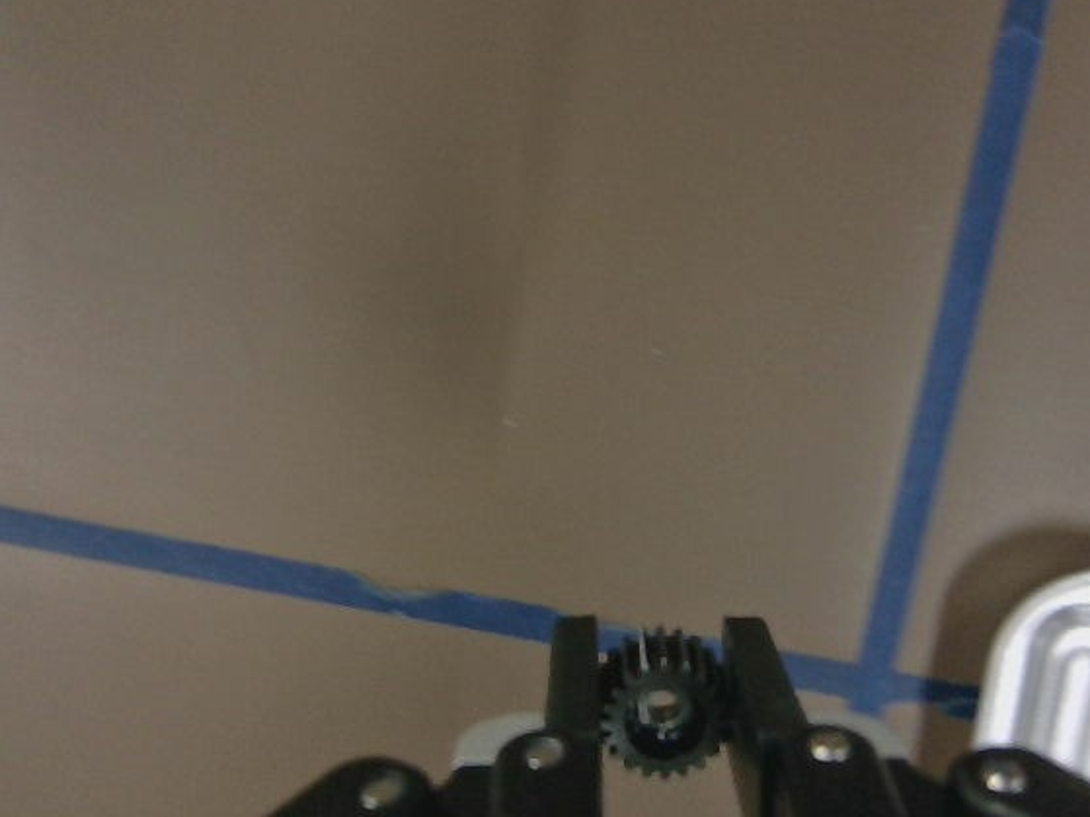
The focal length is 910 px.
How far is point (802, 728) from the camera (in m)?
0.12
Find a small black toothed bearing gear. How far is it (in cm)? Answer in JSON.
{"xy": [660, 679], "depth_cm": 13.4}
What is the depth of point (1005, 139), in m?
0.21
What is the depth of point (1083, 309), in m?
0.22
